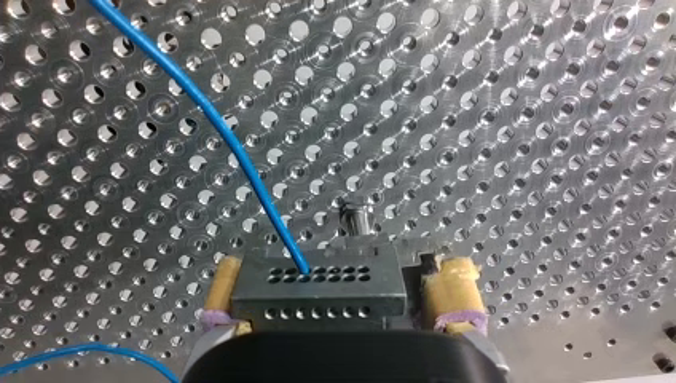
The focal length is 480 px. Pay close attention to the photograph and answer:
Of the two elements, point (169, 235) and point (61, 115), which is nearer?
point (61, 115)

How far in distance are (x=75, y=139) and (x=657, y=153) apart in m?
0.304

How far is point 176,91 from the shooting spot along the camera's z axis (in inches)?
9.11

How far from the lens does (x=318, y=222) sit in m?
0.270

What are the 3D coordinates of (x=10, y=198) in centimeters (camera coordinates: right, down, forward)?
(-17.4, -0.3, 25.4)

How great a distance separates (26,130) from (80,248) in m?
0.070

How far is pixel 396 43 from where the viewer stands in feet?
0.739

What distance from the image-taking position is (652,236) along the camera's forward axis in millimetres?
287

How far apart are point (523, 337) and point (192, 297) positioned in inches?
8.57

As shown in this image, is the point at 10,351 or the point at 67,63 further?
the point at 10,351

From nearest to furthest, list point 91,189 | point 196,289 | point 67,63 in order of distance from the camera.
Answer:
point 67,63 < point 91,189 < point 196,289

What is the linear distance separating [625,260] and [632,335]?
0.068 m

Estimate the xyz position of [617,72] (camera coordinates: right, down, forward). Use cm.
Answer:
(13.7, -6.5, 23.7)

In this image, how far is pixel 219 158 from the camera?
0.817 feet

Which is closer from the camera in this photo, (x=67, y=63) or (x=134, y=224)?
(x=67, y=63)

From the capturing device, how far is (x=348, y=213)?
0.267 m

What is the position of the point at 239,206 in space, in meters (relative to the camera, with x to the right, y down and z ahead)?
(-0.055, 0.001, 0.263)

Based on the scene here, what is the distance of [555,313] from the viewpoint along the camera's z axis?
0.314 metres

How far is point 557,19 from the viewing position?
223mm

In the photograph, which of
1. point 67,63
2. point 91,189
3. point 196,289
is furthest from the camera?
point 196,289

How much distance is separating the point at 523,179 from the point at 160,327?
235mm

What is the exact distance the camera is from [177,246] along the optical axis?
27.4 cm

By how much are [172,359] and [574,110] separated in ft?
0.927
